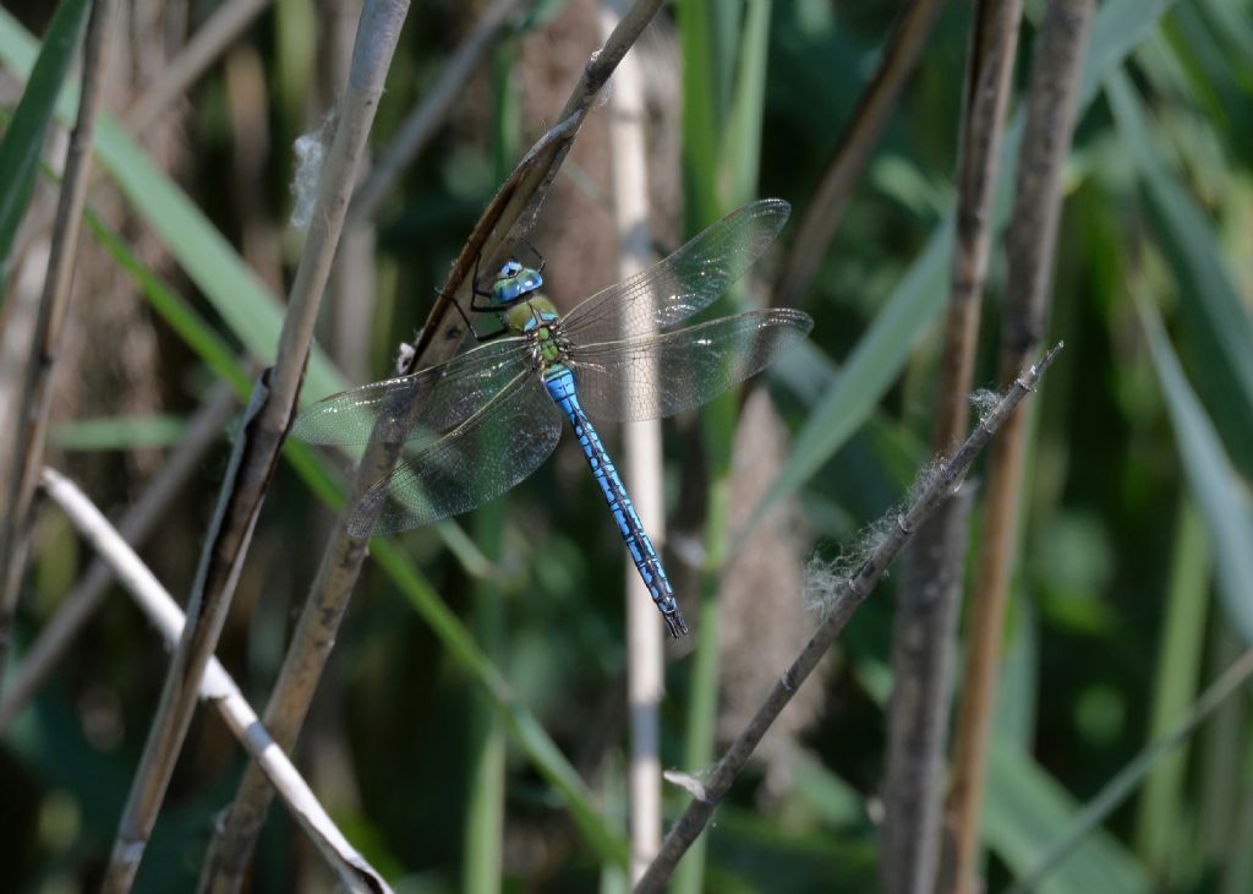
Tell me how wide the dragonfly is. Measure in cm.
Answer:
~11cm
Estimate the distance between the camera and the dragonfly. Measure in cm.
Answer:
~40cm
